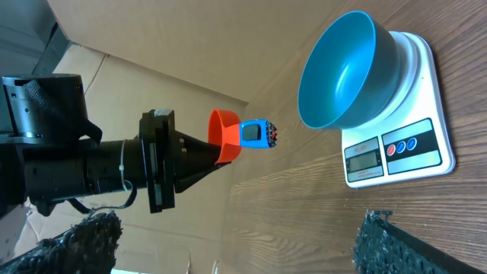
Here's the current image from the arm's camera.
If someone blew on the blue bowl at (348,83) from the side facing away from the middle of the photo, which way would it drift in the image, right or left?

left

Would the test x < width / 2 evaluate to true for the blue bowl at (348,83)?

no

